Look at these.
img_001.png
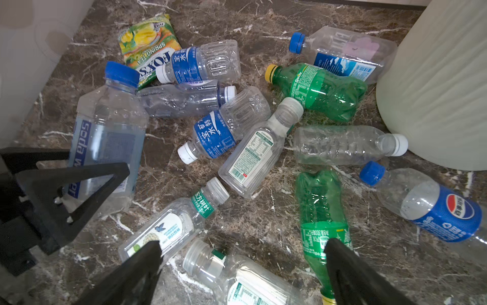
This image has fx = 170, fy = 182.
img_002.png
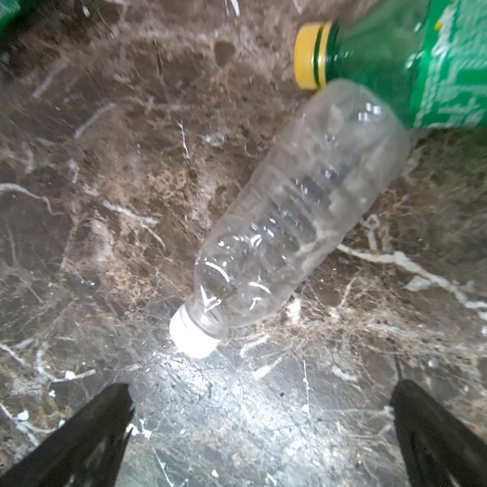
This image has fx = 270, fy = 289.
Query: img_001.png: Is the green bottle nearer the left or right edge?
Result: right
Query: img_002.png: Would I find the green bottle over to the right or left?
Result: right
